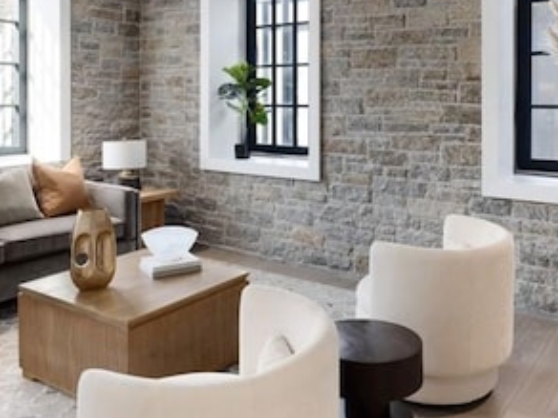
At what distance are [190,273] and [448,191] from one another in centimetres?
200

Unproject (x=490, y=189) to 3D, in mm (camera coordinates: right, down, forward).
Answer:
(1388, -134, 4100)

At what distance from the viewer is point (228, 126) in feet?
18.9

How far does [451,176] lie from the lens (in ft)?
14.0

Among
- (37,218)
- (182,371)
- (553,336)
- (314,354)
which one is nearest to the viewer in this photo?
(314,354)

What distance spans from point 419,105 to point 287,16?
1.82 metres

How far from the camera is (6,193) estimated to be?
14.1 feet

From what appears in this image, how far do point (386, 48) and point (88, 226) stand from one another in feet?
8.59

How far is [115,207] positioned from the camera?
15.6ft

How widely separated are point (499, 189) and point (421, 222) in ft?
2.01

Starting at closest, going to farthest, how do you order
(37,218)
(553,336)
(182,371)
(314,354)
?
(314,354)
(182,371)
(553,336)
(37,218)

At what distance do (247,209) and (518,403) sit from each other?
305 cm

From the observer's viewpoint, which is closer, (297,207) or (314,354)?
(314,354)

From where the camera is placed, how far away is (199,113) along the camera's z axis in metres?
5.64

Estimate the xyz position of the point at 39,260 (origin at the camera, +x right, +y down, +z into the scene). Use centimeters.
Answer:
(-157, 33, 409)

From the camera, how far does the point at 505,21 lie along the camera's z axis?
4.01m

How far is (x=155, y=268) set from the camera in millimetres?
3166

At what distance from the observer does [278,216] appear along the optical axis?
5.24 m

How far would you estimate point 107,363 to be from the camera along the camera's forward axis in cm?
270

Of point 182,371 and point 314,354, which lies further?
point 182,371

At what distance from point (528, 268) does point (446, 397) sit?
162cm

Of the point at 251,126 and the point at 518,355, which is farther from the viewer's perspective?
the point at 251,126

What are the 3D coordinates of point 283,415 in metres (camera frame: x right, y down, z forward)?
(0.01, 0.45, 1.41)
